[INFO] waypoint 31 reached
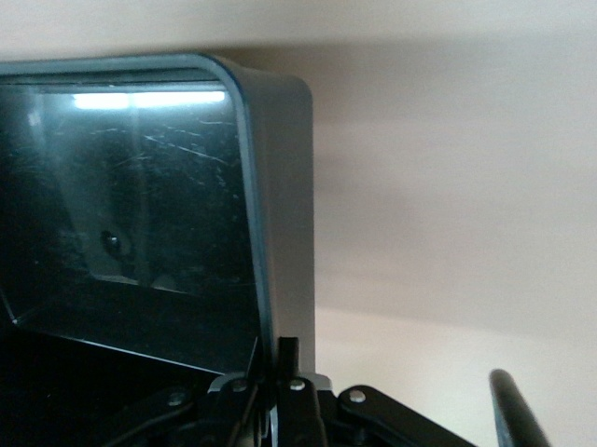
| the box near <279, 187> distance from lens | 132 mm |
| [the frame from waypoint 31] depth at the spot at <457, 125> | 266 mm |
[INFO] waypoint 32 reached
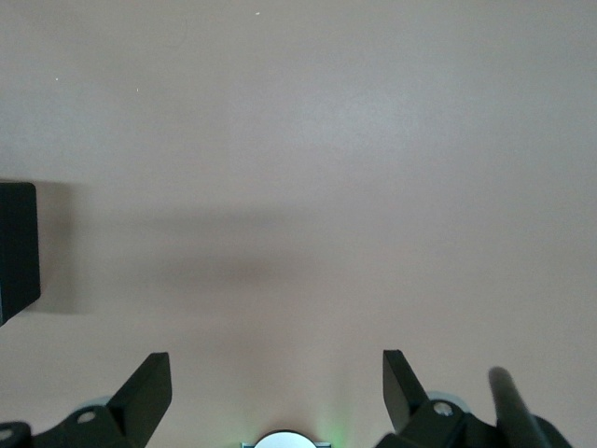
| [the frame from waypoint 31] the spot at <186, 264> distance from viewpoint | 261 mm |
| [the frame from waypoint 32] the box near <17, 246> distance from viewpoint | 606 mm |
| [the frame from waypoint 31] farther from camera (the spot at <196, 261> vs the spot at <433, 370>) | the spot at <433, 370> |
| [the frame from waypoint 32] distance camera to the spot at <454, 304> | 688 mm |
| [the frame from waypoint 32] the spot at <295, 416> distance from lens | 736 mm |
